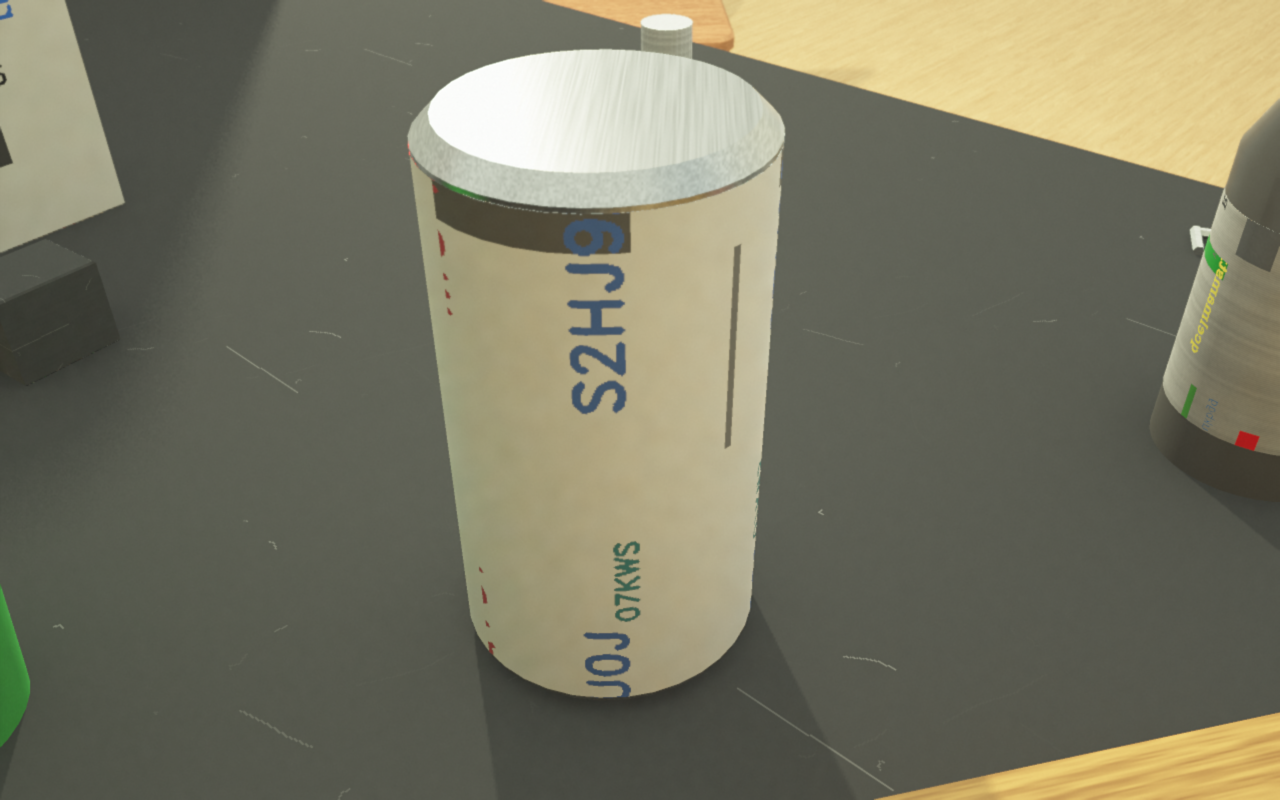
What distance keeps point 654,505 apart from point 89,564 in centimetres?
15.7

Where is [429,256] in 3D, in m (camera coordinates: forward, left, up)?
(0.195, 0.037, 0.025)

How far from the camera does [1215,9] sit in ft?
11.59

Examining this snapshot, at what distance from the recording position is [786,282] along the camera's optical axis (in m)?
0.39

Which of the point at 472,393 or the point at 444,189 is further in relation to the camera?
the point at 472,393

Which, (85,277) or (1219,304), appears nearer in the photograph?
(1219,304)

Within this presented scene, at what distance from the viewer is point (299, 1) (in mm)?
669

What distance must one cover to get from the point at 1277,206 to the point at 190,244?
35.1 centimetres

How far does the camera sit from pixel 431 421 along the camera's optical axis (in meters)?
0.33

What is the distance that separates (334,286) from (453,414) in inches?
7.67

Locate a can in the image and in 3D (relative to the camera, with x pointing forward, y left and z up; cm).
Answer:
(602, 355), at (18.6, 0.6, 0.7)

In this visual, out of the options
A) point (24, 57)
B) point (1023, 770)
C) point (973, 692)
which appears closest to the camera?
point (1023, 770)

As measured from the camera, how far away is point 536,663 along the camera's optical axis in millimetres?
235

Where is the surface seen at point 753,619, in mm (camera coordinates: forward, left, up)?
(261, -26, -51)

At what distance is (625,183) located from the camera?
0.564 feet

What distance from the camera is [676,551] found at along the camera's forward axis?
0.22 meters

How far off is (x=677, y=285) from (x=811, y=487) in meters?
0.13

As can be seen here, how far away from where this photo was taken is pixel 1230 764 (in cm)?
16.8
